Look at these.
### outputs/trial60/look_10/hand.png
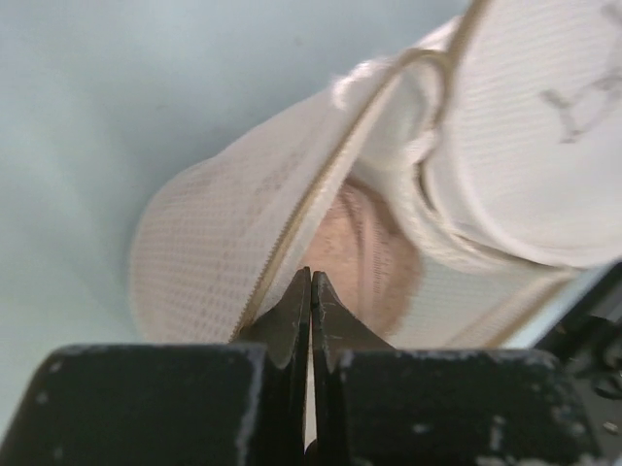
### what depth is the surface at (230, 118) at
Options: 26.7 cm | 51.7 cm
26.7 cm

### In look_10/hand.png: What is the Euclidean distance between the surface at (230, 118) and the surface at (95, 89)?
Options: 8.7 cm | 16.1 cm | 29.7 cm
8.7 cm

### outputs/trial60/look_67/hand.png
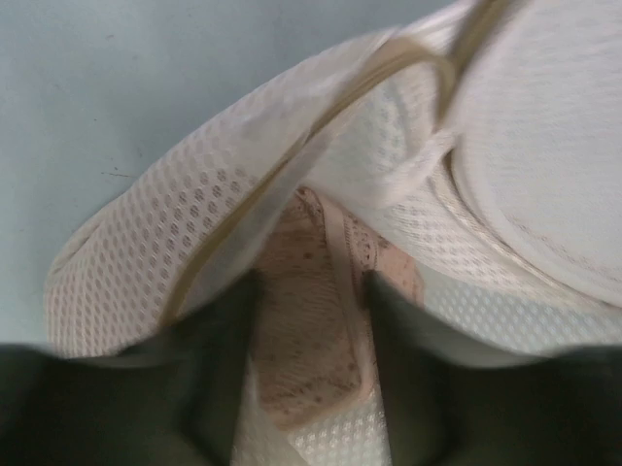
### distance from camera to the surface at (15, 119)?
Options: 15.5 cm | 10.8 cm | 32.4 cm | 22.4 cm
15.5 cm

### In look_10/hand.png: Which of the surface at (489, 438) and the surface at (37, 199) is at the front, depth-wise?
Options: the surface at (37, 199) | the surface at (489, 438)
the surface at (489, 438)

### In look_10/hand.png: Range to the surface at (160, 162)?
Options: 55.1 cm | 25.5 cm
25.5 cm

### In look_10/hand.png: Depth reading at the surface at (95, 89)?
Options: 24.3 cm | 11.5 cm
24.3 cm

